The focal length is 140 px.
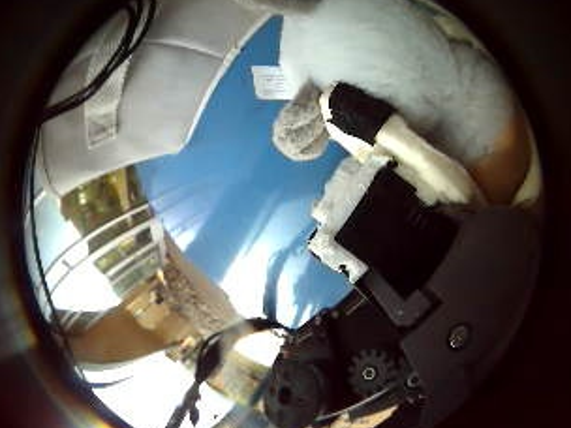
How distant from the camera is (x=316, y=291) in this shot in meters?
0.15

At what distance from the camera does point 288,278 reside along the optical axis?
0.521ft

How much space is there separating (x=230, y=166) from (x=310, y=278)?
0.458 ft

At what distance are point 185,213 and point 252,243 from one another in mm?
134

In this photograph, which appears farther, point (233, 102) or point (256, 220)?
point (256, 220)

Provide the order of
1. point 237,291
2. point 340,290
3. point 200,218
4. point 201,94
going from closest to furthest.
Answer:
point 201,94 < point 340,290 < point 200,218 < point 237,291

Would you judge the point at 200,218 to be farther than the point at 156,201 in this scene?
No

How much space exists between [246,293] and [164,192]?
23.6 cm

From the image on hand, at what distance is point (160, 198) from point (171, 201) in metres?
0.06

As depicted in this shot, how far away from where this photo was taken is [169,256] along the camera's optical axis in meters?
2.75

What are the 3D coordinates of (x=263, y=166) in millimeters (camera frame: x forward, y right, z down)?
(109, -17, -38)

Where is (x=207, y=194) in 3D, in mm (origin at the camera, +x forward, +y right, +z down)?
(153, -91, -23)

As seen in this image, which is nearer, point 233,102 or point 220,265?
point 233,102

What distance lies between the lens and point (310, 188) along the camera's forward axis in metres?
0.10

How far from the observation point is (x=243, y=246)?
0.17 metres

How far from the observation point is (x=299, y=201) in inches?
4.37

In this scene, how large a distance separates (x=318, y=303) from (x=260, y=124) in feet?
0.65

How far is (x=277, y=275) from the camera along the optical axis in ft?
0.54

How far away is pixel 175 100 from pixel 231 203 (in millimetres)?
110

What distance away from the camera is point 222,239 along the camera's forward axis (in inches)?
7.03

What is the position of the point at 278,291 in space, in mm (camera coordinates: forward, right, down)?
(180, -8, 106)

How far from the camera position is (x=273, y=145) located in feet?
0.32

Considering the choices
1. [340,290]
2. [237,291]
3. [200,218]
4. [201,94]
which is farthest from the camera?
[237,291]
